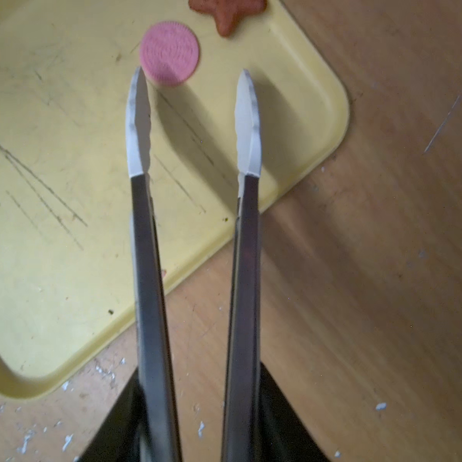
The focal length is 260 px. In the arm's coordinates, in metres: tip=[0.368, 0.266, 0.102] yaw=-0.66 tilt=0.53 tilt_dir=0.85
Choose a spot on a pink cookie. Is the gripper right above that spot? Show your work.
Pink cookie: pixel (169, 45)
Going straight down, the gripper lands at: (190, 313)
Gap right in the image ~ -0.017 m
Gap up in the image ~ 0.178 m
Image right, in the arm's axes = (cos(yaw), sin(yaw)) = (cos(-0.66), sin(-0.66)) = (0.790, -0.613)
Image up, in the arm's axes = (-sin(yaw), cos(yaw)) = (0.613, 0.790)
Move = gap right * image right + gap up * image up = -0.017 * (0.790, -0.613) + 0.178 * (0.613, 0.790) = (0.096, 0.151) m
Goal = tip + move = (0.368, 0.266) + (0.096, 0.151) = (0.464, 0.417) m
Distance to move = sqrt(0.096**2 + 0.151**2) = 0.179 m
Lined up (within 0.02 m)? 0.179 >= 0.02, so no
